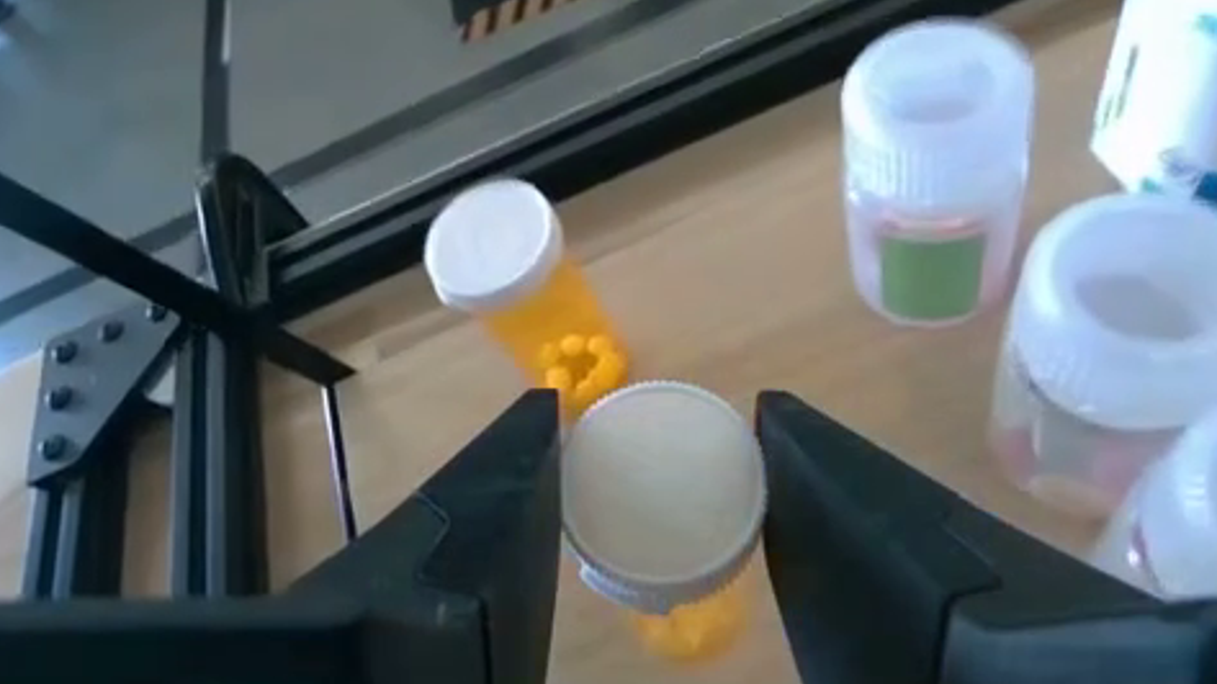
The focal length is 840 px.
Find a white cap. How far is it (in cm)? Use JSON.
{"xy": [659, 459], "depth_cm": 10.3}
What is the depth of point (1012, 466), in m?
0.160
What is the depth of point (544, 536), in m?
0.087
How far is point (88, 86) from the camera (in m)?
2.152
